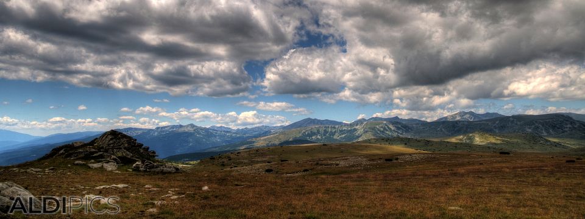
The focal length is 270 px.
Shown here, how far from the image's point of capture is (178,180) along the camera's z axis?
42219 mm

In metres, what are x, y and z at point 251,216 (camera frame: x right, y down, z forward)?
(-3.24, 8.43, 20.97)

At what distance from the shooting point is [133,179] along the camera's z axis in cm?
4050

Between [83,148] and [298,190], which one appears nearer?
[298,190]

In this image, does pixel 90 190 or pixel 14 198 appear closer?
pixel 14 198

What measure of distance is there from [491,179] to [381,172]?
19.4 m

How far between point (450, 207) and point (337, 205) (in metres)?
9.81

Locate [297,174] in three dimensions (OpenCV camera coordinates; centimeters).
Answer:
(119, 1501, 6097)

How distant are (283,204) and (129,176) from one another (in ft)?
103

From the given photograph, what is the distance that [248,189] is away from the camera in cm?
3475

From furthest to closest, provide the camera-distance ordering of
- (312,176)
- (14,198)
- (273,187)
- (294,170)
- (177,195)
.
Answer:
1. (294,170)
2. (312,176)
3. (273,187)
4. (177,195)
5. (14,198)

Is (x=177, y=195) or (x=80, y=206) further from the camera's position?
(x=177, y=195)

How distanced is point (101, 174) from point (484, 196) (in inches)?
2098

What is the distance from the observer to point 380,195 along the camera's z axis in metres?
29.6

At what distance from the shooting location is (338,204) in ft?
83.3

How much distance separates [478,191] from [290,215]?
23.5 meters

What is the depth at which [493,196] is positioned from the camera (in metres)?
28.2

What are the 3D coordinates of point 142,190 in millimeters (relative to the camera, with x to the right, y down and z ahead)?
(-17824, 9581, 31578)

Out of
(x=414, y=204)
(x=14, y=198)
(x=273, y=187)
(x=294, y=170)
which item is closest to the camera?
(x=14, y=198)

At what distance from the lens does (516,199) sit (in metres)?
26.5

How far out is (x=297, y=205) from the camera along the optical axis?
993 inches

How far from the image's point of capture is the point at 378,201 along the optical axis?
26.9m

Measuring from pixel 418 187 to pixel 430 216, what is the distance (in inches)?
590
